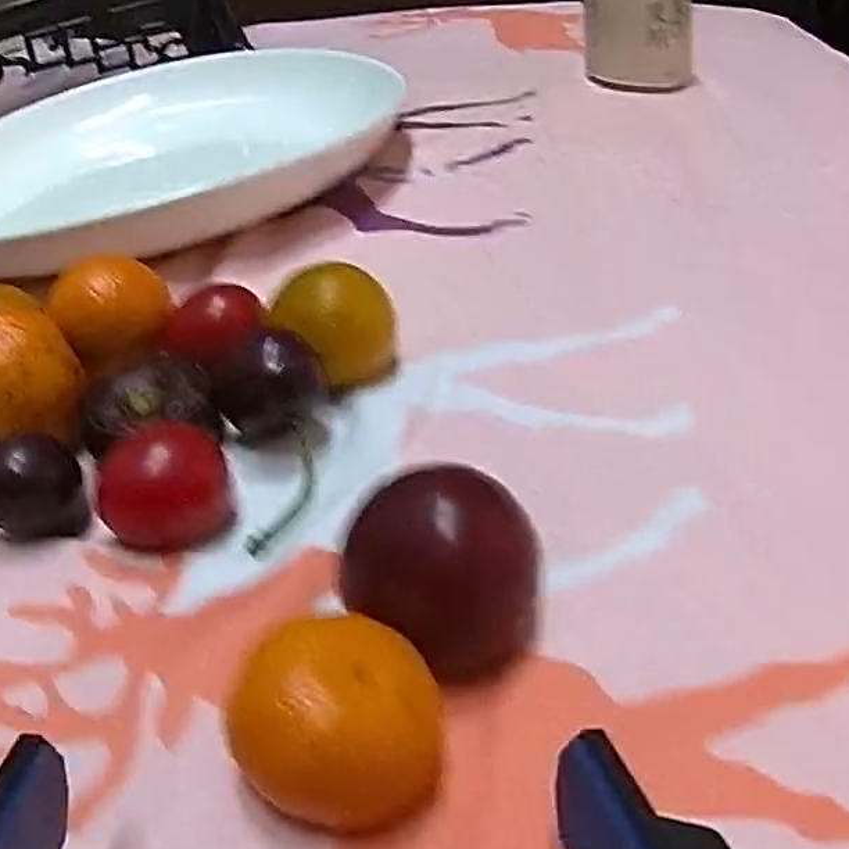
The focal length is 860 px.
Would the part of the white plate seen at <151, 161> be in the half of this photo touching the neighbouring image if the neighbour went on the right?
No.
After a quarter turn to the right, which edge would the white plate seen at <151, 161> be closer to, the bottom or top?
Top.
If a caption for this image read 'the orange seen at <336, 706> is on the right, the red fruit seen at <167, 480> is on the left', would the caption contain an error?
No.
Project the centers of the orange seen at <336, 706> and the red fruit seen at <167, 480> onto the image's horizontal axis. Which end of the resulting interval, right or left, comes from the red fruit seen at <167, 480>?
Left.
